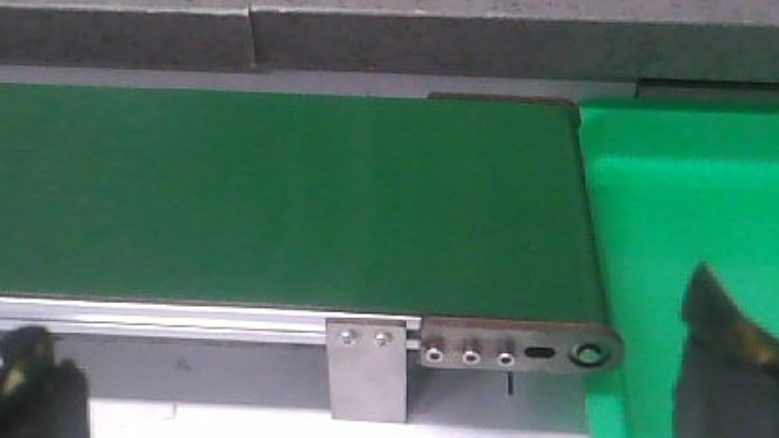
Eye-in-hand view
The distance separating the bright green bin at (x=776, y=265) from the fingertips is 43.3 cm.
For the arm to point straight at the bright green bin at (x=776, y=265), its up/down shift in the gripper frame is 16.7 cm down.
